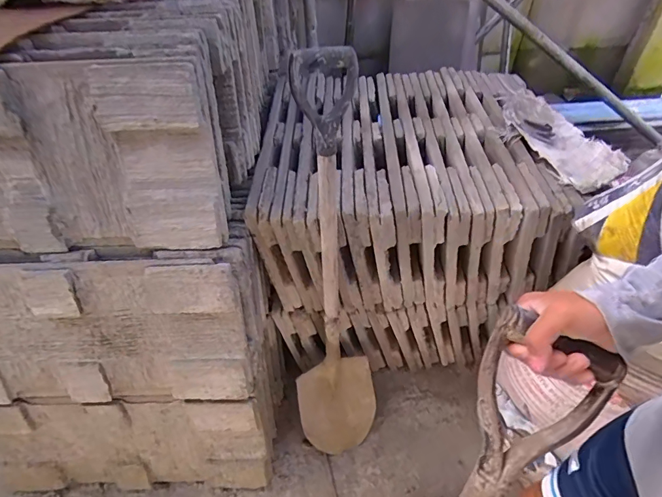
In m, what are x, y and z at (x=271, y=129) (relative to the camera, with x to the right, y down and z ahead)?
(-0.166, -0.332, 1.120)

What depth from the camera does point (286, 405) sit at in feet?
4.164

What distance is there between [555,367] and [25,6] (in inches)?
47.20

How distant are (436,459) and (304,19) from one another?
5.529 feet

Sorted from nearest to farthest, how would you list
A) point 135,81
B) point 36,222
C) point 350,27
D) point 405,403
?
point 135,81 → point 36,222 → point 405,403 → point 350,27

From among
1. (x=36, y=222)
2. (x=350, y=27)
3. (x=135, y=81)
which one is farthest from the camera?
(x=350, y=27)

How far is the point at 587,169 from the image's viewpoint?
923mm

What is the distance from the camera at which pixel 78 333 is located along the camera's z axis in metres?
0.876

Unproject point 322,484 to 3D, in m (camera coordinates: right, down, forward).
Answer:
(-0.025, 0.661, 1.119)

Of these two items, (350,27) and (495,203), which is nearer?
(495,203)

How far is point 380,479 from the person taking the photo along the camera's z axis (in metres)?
1.116

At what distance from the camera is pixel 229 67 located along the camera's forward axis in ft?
2.799

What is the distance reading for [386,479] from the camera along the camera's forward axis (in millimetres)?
1115

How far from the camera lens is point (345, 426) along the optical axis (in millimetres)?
1160

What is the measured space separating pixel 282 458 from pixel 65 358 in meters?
0.638

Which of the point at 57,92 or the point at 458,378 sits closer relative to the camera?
the point at 57,92

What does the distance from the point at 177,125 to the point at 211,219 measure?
0.184 m

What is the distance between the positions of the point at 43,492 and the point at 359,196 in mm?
1176

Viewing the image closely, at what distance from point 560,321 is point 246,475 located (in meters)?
0.997

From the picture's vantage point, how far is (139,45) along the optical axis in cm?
73.2

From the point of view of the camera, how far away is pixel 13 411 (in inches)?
38.05

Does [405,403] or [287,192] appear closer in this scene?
[287,192]

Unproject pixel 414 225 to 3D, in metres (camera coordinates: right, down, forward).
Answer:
(0.185, -0.052, 0.889)
